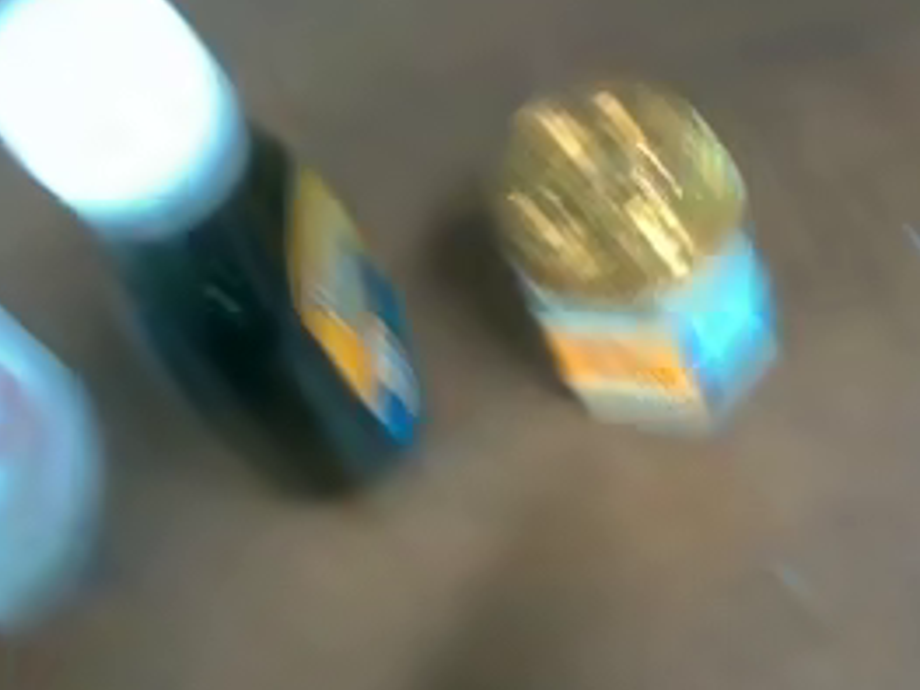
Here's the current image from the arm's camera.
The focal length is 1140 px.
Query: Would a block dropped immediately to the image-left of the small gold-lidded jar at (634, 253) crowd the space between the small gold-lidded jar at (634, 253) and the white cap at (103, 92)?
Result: Yes
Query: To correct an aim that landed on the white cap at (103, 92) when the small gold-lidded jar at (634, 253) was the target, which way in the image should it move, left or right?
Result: Right
